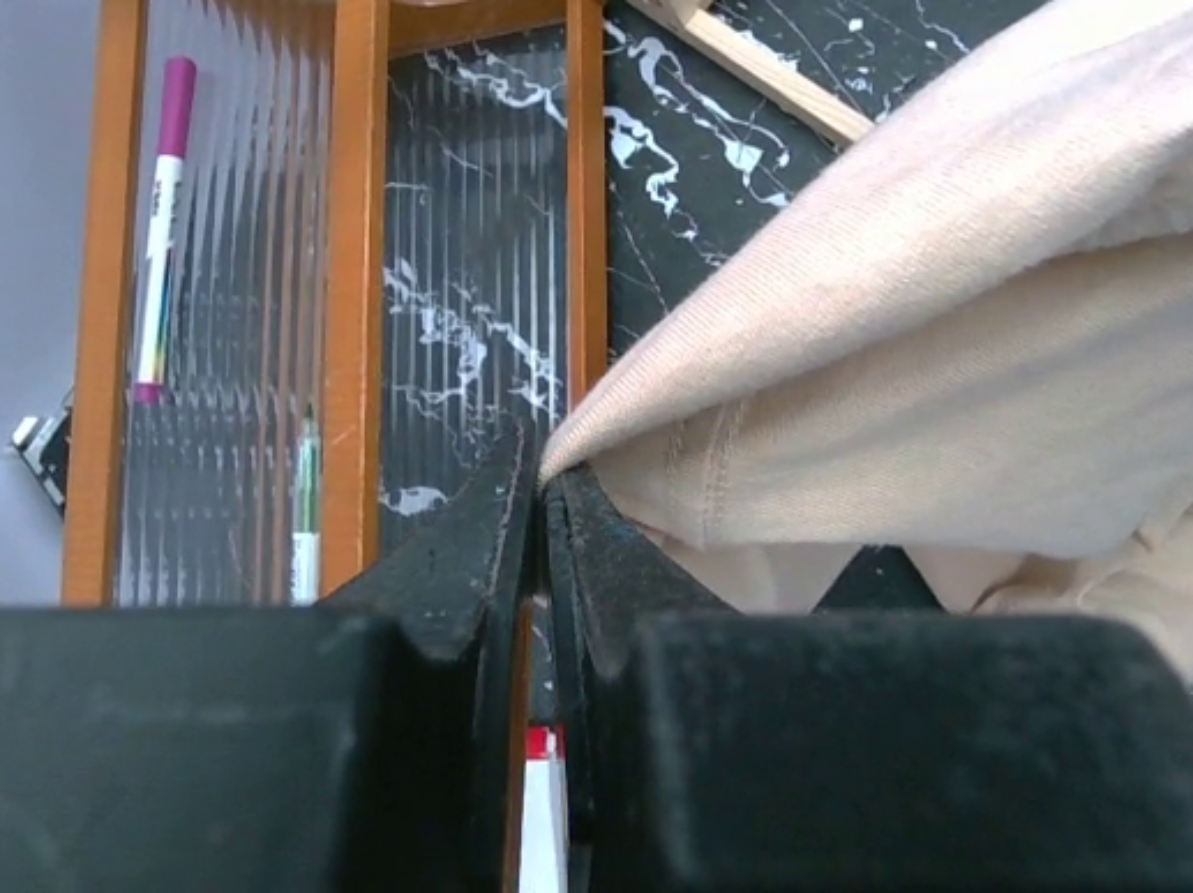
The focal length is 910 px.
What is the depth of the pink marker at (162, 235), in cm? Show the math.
Actual size ≈ 14.2 cm
Endpoints: (146, 403), (181, 56)
Apparent size = √((181 - 146)² + (403 - 56)²) = 349 px
Distance = focal length · actual size / apparent size = 910 · 14.2 / 349 = 37.0 cm
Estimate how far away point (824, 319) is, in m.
0.116
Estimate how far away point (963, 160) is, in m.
0.119
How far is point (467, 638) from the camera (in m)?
0.068
